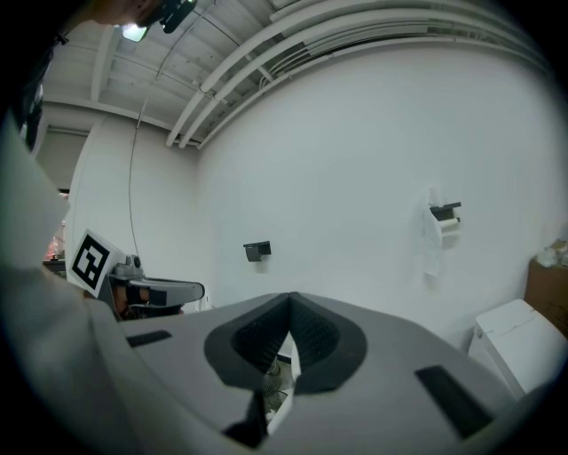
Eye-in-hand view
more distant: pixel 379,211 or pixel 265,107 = pixel 265,107
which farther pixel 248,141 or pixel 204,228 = pixel 204,228
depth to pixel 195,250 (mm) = 1570
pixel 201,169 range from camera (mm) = 1642
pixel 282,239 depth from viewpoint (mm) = 929
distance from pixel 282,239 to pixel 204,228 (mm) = 1178
